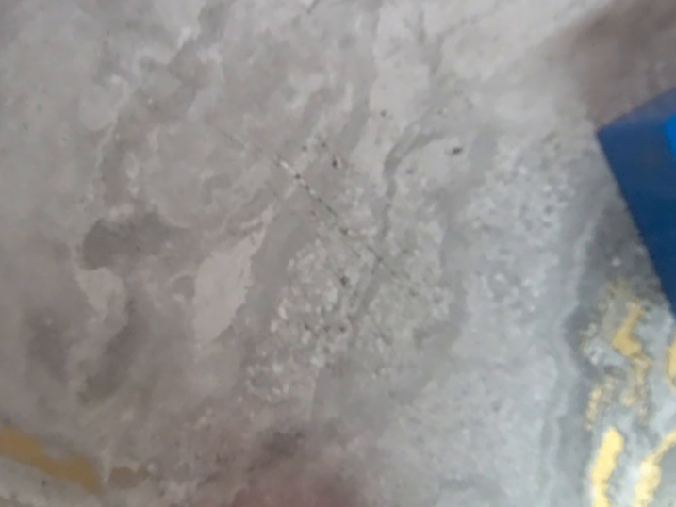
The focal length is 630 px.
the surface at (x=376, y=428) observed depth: 103 millimetres
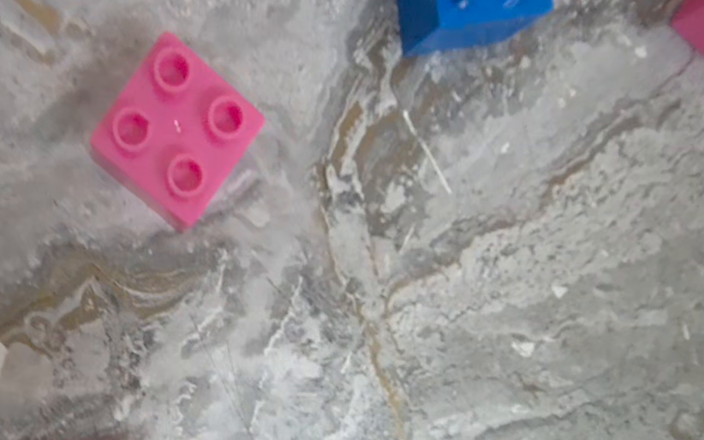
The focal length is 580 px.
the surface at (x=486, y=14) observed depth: 173 millimetres
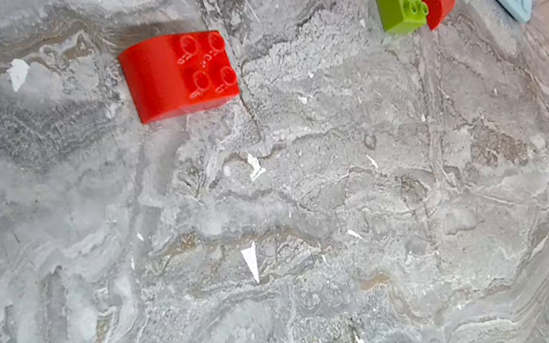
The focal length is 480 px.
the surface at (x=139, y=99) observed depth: 227 millimetres
